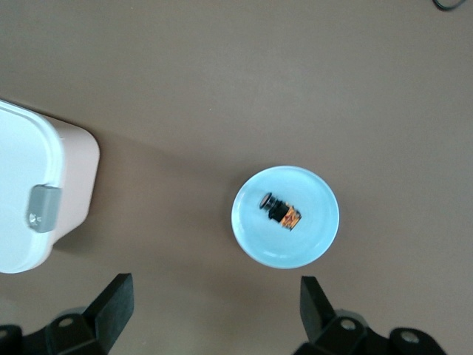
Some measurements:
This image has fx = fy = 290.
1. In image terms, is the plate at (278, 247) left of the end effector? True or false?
false
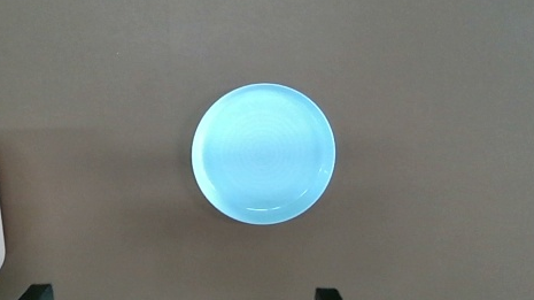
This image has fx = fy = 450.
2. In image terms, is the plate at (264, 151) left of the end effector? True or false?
false
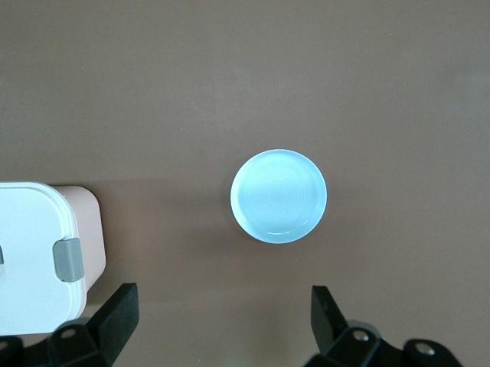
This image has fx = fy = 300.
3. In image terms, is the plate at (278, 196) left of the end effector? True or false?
false
